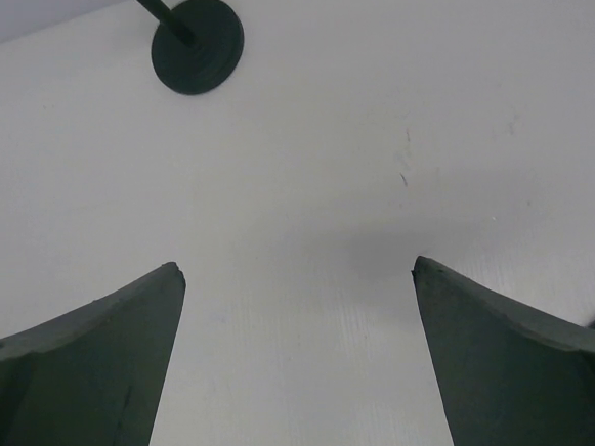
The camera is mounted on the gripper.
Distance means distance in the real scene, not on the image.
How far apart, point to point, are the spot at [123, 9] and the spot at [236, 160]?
10.2 inches.

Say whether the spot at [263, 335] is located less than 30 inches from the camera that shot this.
Yes.

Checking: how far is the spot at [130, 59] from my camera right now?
18.8 inches.

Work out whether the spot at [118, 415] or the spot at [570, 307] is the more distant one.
The spot at [570, 307].

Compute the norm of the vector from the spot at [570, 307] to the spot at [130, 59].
20.5 inches.

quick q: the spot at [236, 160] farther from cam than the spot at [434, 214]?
Yes.

